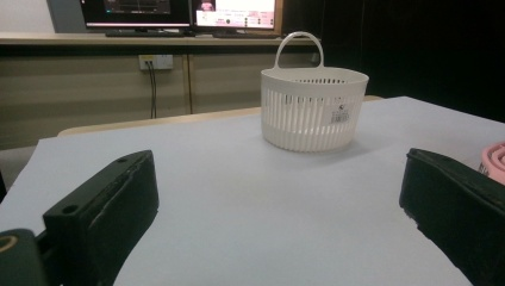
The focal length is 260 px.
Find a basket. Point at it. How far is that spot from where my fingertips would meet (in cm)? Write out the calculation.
Where the fingertips would meet: pixel (275, 160), depth ≈ 11.4 cm
Basket: pixel (312, 97), depth ≈ 32.6 cm
Forward = object depth − fingertip depth = 32.6 − 11.4 = 21.2 cm
Right of the fingertips ≈ 6.5 cm
Down from the fingertips ≈ -6.5 cm
Straight-line distance = √(forward² + right² + down²) = √(21.2² + 6.5² + (-6.5)²) = 23.1 cm
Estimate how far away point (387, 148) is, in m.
0.39
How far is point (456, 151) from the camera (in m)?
0.39
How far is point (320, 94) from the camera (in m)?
0.32
